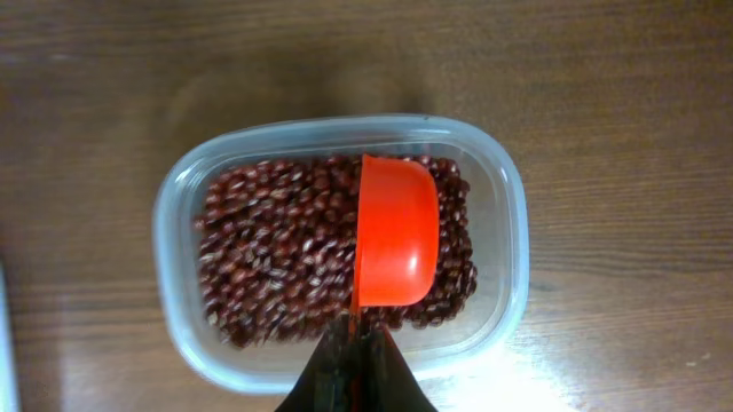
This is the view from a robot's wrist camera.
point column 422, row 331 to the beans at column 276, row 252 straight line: 0.083 meters
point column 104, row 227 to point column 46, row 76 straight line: 0.097 meters
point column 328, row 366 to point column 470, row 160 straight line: 0.131 meters
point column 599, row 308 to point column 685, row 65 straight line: 0.167 meters
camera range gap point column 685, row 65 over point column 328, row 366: 0.169 meters
